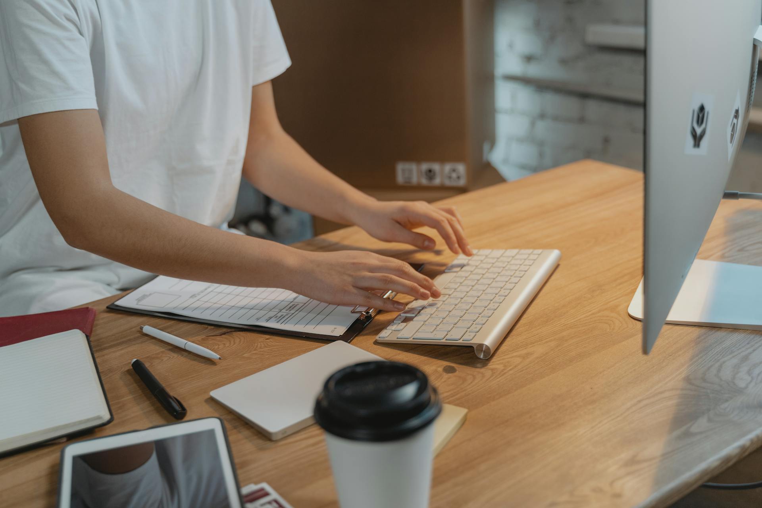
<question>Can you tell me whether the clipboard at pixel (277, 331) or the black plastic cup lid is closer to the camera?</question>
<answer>The black plastic cup lid</answer>
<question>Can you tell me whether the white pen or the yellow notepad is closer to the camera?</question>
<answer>The yellow notepad</answer>
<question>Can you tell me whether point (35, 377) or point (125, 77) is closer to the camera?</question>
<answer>Point (35, 377)</answer>
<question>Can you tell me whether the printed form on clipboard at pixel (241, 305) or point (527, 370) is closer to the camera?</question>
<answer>Point (527, 370)</answer>
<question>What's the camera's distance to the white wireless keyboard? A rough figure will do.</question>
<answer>~1135 mm</answer>
